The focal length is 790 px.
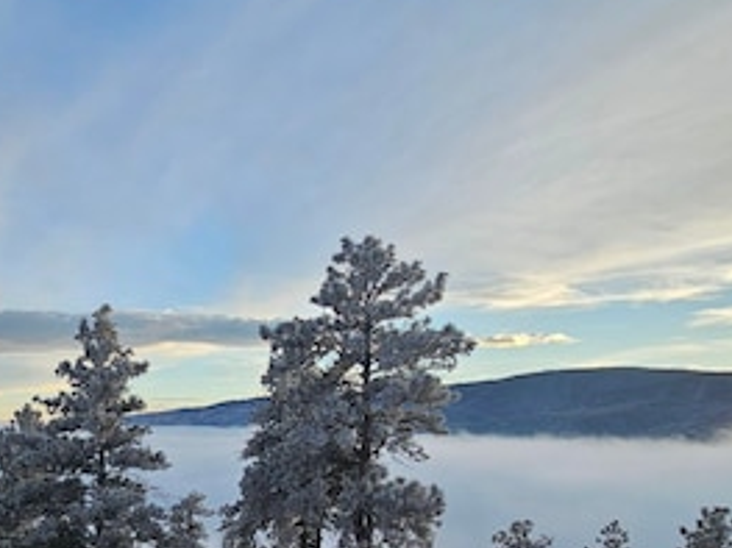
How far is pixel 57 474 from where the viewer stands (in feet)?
66.7

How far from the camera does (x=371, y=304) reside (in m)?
19.7

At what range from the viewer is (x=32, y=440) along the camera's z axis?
66.0 feet

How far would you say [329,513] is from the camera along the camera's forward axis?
64.3 ft

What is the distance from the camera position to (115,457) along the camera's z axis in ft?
68.0

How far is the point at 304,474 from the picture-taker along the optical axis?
1970 centimetres

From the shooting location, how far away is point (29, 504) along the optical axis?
19.9 meters

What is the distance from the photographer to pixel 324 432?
61.4ft

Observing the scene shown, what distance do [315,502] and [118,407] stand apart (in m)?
6.18

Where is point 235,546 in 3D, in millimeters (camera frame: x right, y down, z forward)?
(-7485, 15765, 43374)

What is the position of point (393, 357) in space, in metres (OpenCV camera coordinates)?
(0.49, 2.09, 19.21)

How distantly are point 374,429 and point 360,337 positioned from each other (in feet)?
7.54

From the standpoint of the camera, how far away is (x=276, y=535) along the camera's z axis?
79.7 ft

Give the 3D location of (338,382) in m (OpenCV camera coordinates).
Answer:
(-0.81, 2.81, 19.93)
